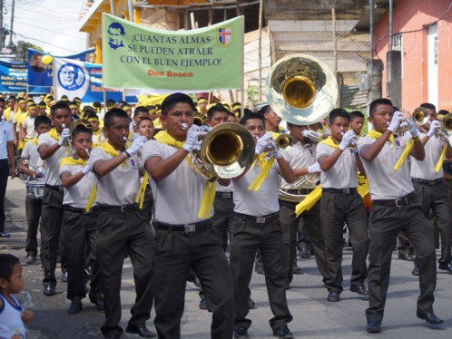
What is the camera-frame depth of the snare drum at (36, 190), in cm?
1082.0
